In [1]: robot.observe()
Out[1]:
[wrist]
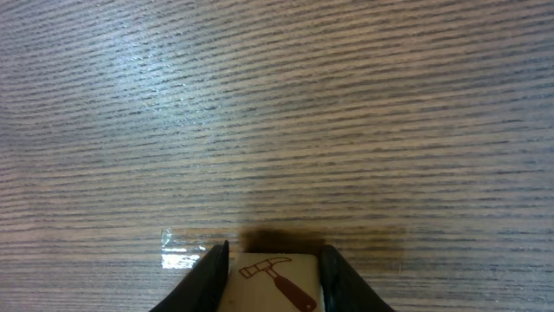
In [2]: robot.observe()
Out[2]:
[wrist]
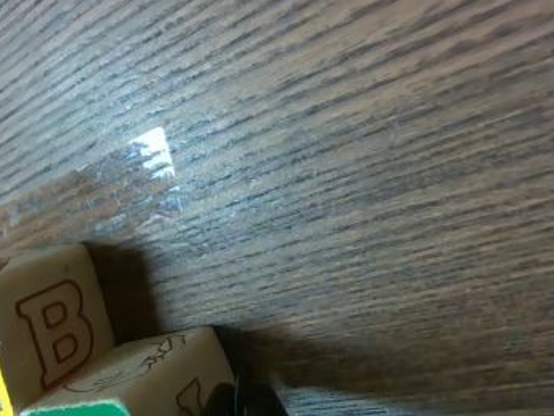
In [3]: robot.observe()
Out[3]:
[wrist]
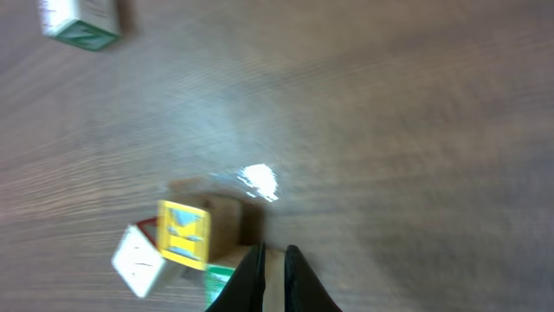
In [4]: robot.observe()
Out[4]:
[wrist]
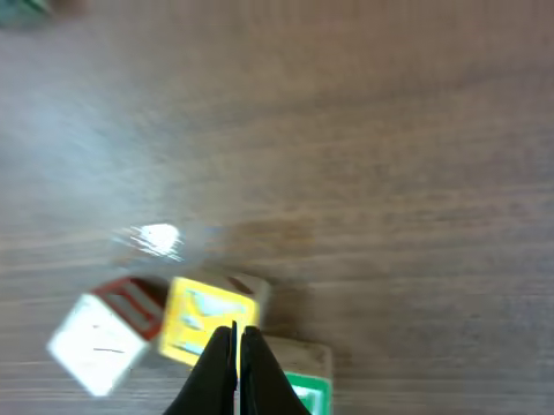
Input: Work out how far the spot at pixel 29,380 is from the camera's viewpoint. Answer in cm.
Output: 17.1 centimeters
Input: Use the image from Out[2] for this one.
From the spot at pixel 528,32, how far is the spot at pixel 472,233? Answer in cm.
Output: 3.0 centimeters
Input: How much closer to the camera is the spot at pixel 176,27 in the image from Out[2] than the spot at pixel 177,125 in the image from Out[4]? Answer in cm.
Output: 6.2 centimeters
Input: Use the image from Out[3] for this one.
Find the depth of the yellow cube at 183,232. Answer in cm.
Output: 13.7 centimeters
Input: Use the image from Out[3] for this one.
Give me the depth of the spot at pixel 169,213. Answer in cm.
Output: 14.1 centimeters
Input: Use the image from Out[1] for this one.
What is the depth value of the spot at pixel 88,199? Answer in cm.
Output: 11.6 centimeters
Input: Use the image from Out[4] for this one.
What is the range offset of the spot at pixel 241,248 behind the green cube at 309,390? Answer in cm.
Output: 3.2 centimeters
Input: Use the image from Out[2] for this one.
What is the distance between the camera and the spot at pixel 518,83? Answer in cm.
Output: 7.6 centimeters
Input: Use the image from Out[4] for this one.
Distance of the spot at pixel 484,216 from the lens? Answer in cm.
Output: 14.4 centimeters
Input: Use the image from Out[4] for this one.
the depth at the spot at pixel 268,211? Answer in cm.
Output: 15.4 centimeters
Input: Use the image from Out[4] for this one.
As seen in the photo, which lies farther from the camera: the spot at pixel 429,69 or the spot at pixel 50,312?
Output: the spot at pixel 50,312
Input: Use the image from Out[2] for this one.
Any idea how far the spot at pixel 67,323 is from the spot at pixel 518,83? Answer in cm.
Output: 9.5 centimeters
